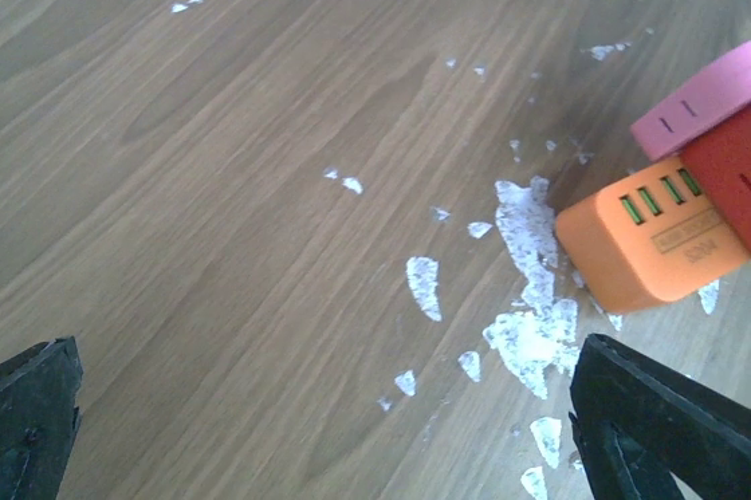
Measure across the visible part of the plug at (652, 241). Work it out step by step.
True size ~ 4.8 cm
Opposite edges: (618, 181), (683, 297)
Apparent size = sqrt((683 - 618)**2 + (297 - 181)**2) = 133 px
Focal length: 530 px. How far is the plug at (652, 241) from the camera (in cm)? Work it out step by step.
Depth = focal length * true size / apparent size = 530 * 4.8 / 133 = 19.1 cm
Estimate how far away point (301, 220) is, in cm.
22.4
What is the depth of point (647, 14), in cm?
28.6
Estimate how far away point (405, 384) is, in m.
0.202
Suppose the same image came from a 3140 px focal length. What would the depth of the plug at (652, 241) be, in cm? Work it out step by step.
Depth = focal length * true size / apparent size = 3140 * 4.8 / 133 = 113.3 cm
